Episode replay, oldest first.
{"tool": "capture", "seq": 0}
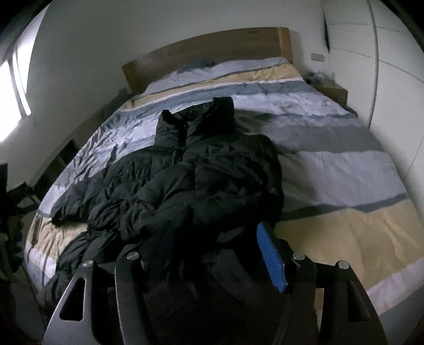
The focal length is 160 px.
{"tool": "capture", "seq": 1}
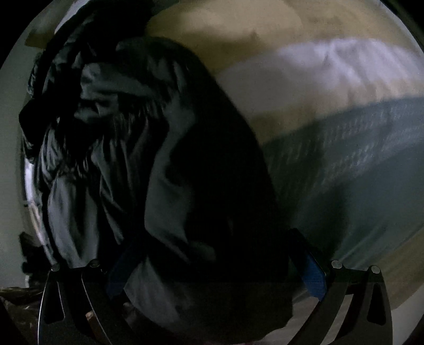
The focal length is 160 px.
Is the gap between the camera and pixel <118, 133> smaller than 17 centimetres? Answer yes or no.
yes
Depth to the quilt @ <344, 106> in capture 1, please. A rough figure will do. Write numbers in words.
ten centimetres
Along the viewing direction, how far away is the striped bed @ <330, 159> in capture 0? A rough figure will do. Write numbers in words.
thirty-six centimetres
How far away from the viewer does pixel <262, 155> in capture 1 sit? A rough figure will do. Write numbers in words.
twelve centimetres
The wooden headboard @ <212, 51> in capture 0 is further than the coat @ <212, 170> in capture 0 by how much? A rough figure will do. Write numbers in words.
ninety-six centimetres
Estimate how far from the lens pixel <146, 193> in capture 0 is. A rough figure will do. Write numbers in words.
thirty-one centimetres
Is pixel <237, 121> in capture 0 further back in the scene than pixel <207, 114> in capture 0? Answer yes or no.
yes
